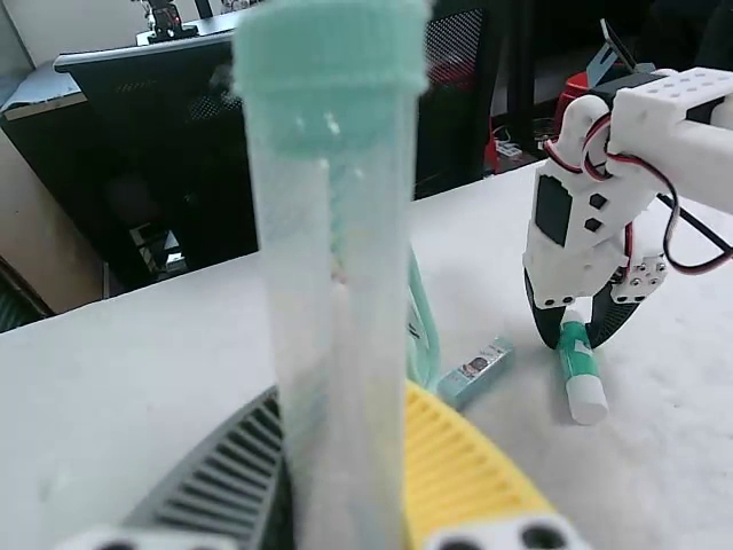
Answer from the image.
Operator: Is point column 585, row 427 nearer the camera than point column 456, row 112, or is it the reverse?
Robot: point column 585, row 427
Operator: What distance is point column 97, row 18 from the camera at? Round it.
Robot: 1.69 meters
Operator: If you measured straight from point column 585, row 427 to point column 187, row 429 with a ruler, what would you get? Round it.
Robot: 0.26 meters
